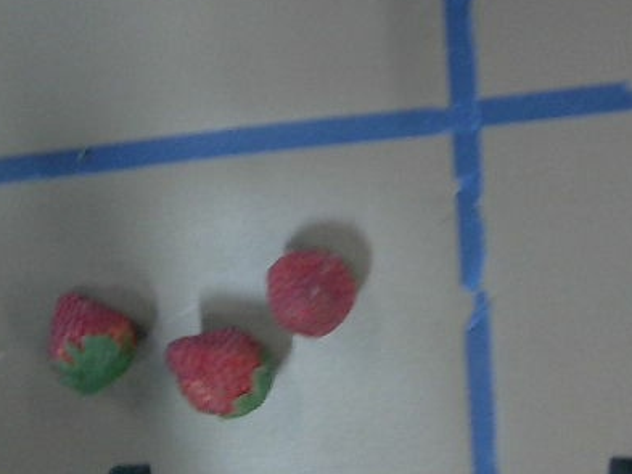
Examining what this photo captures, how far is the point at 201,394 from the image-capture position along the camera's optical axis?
10.33 inches

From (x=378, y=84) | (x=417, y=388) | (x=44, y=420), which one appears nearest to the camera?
(x=378, y=84)

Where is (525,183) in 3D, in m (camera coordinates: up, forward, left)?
(0.019, 0.260, -0.073)

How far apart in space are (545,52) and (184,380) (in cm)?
16.8

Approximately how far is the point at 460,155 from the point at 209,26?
0.324 feet

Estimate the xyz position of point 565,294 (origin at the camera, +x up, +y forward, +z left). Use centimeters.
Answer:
(-2.1, 26.8, -8.9)

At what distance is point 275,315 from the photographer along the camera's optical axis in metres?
0.263

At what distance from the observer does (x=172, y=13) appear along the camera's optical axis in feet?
0.854

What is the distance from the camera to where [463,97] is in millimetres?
255

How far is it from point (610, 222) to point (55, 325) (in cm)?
20.2

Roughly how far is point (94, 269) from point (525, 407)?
0.171 metres

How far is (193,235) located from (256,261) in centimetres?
2.5

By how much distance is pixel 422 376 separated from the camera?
28.2 centimetres

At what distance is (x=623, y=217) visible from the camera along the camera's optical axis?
10.20 inches

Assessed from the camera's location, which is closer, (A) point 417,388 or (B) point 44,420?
(A) point 417,388

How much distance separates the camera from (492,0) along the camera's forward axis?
0.247 m

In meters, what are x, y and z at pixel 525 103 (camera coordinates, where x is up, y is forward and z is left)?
(0.046, 0.254, -0.071)

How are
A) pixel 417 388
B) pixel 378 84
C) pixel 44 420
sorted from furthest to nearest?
1. pixel 44 420
2. pixel 417 388
3. pixel 378 84

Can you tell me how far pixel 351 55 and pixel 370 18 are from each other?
0.014 m

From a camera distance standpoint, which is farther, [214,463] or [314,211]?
[214,463]

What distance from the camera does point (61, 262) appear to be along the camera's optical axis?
28.8cm

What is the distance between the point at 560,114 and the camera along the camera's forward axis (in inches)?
9.97

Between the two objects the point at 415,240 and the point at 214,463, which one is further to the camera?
the point at 214,463
